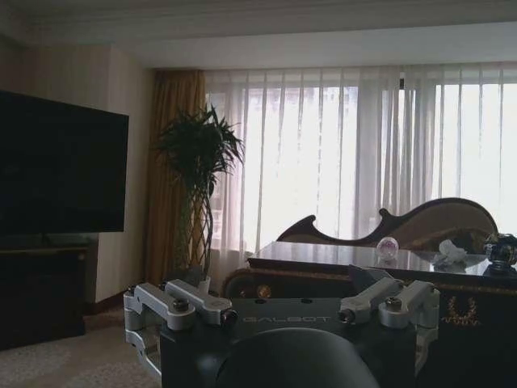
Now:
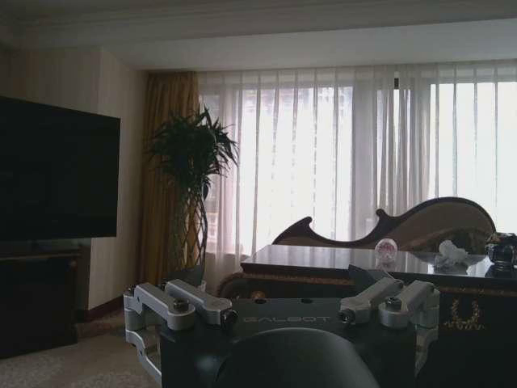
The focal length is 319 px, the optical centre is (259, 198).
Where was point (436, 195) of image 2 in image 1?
[439, 195]
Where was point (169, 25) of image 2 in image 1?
[177, 24]
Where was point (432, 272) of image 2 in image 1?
[432, 270]
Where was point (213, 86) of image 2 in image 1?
[220, 85]
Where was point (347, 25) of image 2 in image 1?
[354, 26]
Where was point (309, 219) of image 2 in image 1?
[313, 217]
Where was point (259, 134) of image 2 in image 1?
[265, 133]
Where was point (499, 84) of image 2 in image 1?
[505, 86]
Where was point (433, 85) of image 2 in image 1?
[438, 86]
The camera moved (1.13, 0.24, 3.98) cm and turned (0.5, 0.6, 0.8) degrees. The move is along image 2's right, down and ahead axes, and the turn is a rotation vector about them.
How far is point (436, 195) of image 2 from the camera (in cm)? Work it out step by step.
In image 1: (439, 195)
Lens distortion: small
Corrected for the turn = (439, 195) rotated by (-0.5, -0.6, -0.8) degrees = (435, 195)
Shift in x = 435 − 436 = -1 px, too small to triangulate
Depth ≈ 293.2 cm
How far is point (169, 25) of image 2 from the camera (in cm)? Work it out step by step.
In image 1: (177, 24)
Lens distortion: small
Corrected for the turn = (177, 24) rotated by (-0.5, -0.6, -0.8) degrees = (171, 28)
Shift in y = 28 − 25 = 3 px, too small to triangulate
Depth ≈ 242.8 cm
